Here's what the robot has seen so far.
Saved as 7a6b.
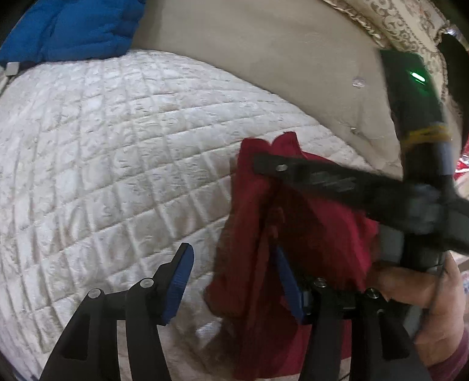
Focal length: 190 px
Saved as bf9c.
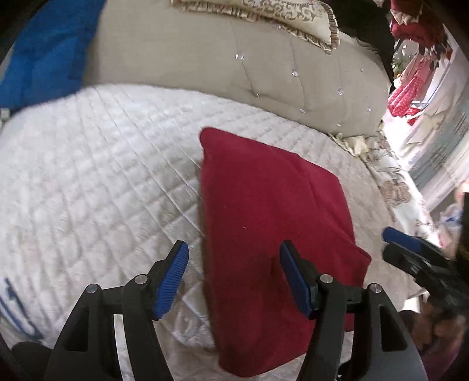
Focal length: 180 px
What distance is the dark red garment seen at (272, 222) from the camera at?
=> Depth: 13.8 centimetres.
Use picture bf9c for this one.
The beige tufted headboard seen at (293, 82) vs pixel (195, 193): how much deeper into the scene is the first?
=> 16.9 centimetres behind.
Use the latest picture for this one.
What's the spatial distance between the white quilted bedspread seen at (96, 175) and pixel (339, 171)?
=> I get 50.4 centimetres.
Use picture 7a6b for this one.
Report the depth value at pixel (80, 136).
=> Approximately 14.1 centimetres.
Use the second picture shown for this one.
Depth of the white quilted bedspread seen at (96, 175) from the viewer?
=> Close to 19.6 centimetres.
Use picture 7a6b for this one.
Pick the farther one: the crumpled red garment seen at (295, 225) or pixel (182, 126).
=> Pixel (182, 126).
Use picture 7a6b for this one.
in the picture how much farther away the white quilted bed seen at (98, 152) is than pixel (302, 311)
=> 8.3 centimetres farther.
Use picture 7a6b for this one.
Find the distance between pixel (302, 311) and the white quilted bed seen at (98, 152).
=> 19.8 centimetres or so.
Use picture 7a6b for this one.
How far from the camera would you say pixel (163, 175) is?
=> Roughly 16.2 centimetres.
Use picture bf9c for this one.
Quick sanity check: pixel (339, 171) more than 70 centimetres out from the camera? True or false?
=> False
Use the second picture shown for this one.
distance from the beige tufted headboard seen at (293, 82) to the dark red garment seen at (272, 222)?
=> Estimated: 44.4 centimetres.
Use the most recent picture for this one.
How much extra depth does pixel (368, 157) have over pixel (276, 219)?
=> Roughly 42.1 centimetres farther from the camera.
